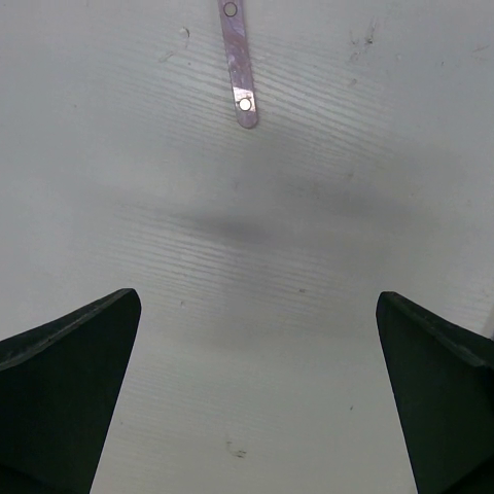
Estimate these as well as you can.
[INFO] jaw tip to the pink utensil handle at [239, 61] distance (cm): 13
